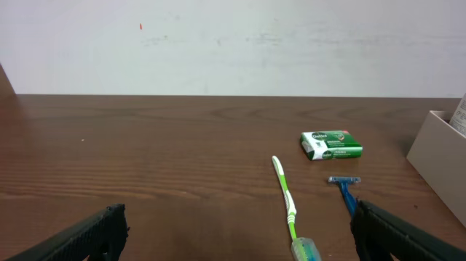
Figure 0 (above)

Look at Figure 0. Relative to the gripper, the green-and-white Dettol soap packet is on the right.
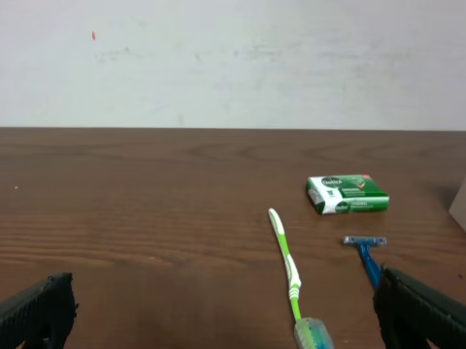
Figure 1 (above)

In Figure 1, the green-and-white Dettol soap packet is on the right.
